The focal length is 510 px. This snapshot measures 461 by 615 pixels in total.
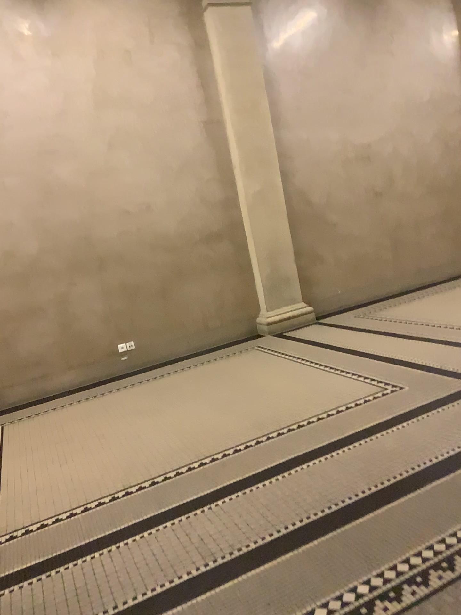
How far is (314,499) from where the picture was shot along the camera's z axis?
2.49m

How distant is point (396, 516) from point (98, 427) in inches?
104

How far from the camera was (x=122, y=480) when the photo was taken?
3135 millimetres

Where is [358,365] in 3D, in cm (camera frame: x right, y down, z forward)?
(115, 57, 456)

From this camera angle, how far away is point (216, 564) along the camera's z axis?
2148 millimetres

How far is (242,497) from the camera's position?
105 inches

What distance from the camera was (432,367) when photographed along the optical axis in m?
4.11

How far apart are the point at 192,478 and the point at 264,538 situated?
81 centimetres

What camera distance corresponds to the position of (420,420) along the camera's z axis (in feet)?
10.3

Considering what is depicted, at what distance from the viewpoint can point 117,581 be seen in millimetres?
2164

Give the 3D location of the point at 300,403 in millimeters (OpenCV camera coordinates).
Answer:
(536, 779, 3871)

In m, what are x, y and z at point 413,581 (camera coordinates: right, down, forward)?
(0.67, 1.02, 1.85)

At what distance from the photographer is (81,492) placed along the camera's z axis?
3072 mm

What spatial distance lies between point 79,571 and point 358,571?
4.01ft

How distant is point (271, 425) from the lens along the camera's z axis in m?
3.56

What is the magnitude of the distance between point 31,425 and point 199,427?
5.82ft
